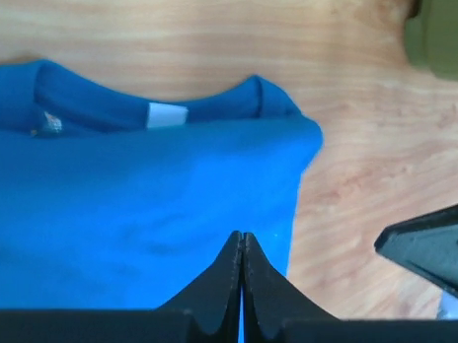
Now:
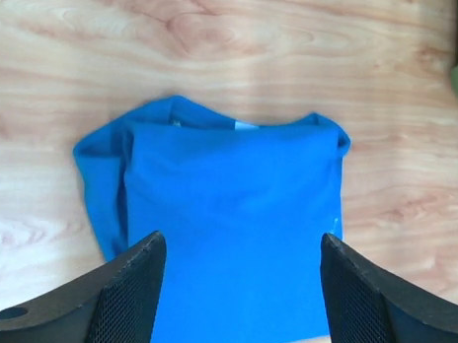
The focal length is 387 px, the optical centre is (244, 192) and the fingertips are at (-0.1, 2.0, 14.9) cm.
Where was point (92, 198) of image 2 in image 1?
out of view
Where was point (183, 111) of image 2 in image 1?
[57, 90]
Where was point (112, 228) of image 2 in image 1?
out of view
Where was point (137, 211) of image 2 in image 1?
out of view
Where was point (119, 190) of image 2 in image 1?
out of view
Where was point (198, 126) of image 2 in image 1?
[83, 121]
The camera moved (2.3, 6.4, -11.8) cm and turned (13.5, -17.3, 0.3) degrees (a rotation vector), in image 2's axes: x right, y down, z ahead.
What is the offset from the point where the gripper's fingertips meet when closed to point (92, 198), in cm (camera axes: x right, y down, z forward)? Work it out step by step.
Same point in image 1: out of view, so can't triangulate
Depth ≈ 29.3 cm
Right of the camera = (x − centre x) × depth ÷ focal length = (92 − 244) × 29.3 ÷ 387 = -11.5 cm
Down from the camera = (y − centre y) × depth ÷ focal length = (198 − 192) × 29.3 ÷ 387 = 0.5 cm
From the fingertips = (right, down, depth) − fingertips = (-11.5, 0.5, 29.3) − (-0.1, 2.0, 14.9) = (-11.4, -1.5, 14.4) cm
Between the fingers? no
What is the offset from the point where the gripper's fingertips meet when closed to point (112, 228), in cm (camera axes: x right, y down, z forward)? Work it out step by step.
Same point in image 1: out of view, so can't triangulate
Depth ≈ 30.2 cm
Right of the camera = (x − centre x) × depth ÷ focal length = (112 − 244) × 30.2 ÷ 387 = -10.3 cm
Down from the camera = (y − centre y) × depth ÷ focal length = (228 − 192) × 30.2 ÷ 387 = 2.8 cm
From the fingertips = (right, down, depth) − fingertips = (-10.3, 2.8, 30.2) − (-0.1, 2.0, 14.9) = (-10.2, 0.8, 15.3) cm
Between the fingers? no
